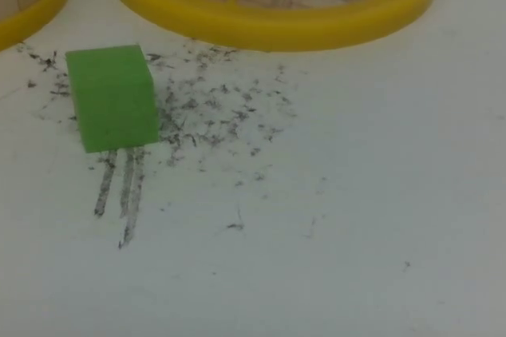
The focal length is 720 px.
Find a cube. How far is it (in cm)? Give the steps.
Position in the image: (109, 75)
Edges: (106, 48), (120, 147)
Size in the image = sqrt((120 - 106)^2 + (147 - 48)^2) = 100 px
True size: about 4.6 cm
Distance = focal length * true size / size in the image = 720 * 4.6 / 100 = 33.1 cm
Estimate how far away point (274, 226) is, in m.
0.311
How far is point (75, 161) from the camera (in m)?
0.336
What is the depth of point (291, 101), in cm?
38.1
